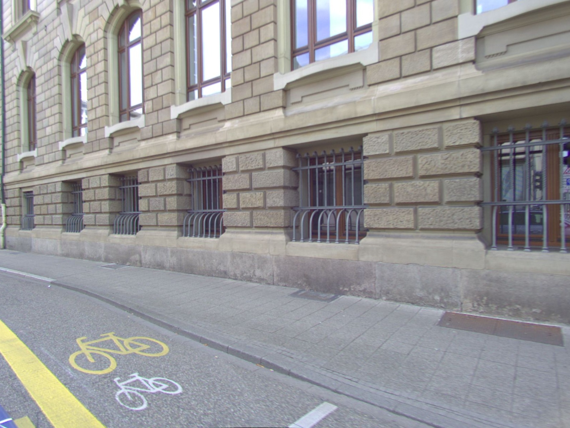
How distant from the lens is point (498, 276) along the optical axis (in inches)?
194

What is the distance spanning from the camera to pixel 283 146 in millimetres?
6982

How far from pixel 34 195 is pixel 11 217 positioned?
2341 mm

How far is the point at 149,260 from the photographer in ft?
30.2

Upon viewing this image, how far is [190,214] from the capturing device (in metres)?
9.06

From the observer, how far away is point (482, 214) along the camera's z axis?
16.7ft

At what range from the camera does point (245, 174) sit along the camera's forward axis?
24.2 ft

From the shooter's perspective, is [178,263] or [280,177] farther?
[178,263]

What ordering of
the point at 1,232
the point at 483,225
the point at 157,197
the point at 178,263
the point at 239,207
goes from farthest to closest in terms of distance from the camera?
the point at 1,232 → the point at 157,197 → the point at 178,263 → the point at 239,207 → the point at 483,225

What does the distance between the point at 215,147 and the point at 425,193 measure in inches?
178

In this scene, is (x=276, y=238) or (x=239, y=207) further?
(x=239, y=207)

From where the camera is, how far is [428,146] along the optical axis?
5.49 m

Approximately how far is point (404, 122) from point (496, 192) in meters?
1.71

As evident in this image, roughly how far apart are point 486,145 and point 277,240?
12.2 ft

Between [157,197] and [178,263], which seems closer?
[178,263]

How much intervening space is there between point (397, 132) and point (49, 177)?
41.6 ft

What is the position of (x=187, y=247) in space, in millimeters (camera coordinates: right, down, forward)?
(-2324, 771, 8302)

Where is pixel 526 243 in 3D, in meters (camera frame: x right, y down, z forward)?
(3.43, 0.40, 5.36)

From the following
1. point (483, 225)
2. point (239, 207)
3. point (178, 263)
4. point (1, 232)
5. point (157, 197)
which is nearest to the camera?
point (483, 225)

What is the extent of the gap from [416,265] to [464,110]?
225cm

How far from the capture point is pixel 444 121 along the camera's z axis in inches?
211

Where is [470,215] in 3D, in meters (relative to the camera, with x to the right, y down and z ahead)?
(2.56, 0.03, 5.15)

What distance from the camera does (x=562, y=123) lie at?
207 inches
